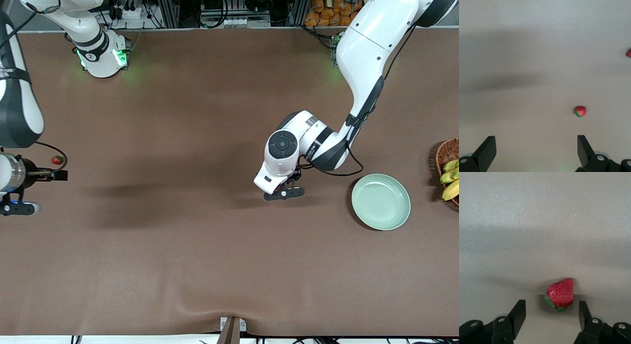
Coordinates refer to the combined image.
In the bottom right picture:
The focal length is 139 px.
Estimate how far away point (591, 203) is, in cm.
14.3
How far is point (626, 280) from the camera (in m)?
0.155
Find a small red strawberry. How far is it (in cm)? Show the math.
Pixel: (560, 293)
Endpoints: (546, 301), (573, 290)
Apparent span = sqrt((573 - 546)^2 + (301 - 290)^2) = 29 px
Physical span: about 3.0 cm
Distance from the camera = focal length * physical span / apparent span = 139 * 3.0 / 29 = 14.4 cm
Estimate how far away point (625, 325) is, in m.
0.105
